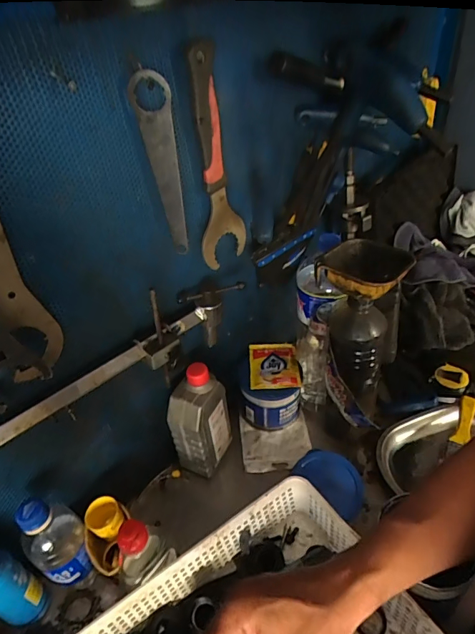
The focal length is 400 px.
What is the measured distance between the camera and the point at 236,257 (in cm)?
56.3

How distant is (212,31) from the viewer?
43.2cm

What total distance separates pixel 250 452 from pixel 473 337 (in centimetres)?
42.5

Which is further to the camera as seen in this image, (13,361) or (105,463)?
(105,463)

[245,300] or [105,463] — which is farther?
[245,300]

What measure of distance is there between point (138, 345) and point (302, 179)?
0.30 metres

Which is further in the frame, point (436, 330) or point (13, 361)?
point (436, 330)

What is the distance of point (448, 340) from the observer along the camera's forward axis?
691 mm

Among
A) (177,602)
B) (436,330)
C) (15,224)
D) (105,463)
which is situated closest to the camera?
(15,224)

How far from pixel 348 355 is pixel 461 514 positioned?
0.748ft

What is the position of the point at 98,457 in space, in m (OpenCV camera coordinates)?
(-0.182, 0.184, 0.526)

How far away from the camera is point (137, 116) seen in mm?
391

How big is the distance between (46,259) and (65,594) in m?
0.42

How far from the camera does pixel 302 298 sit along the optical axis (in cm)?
57.6

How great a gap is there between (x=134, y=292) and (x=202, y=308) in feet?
0.31

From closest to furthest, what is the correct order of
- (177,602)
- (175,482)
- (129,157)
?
(129,157) → (177,602) → (175,482)

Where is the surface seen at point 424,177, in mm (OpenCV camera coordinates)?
(360, -268, 775)

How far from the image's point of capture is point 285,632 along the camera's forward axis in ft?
0.92

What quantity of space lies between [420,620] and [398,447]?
26.1cm

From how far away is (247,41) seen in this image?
404mm

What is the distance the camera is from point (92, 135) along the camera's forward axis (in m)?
0.38

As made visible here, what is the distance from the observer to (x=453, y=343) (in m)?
0.69

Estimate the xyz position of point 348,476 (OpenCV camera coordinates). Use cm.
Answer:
(16.4, 23.6, 59.3)
